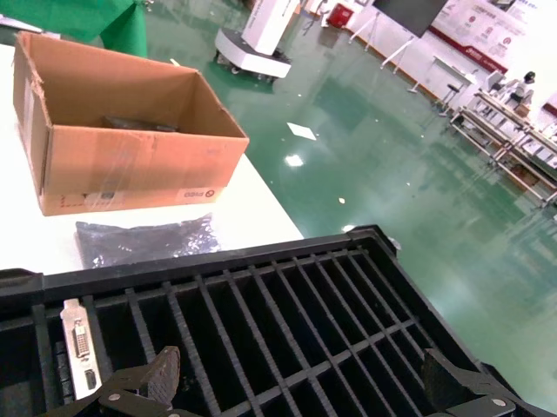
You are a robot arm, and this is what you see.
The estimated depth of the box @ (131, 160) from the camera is 0.51 m.
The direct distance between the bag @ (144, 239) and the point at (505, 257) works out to 3.74 m.
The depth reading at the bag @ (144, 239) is 0.56 m.
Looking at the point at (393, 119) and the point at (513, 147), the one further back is the point at (513, 147).
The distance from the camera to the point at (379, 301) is 0.53 m.
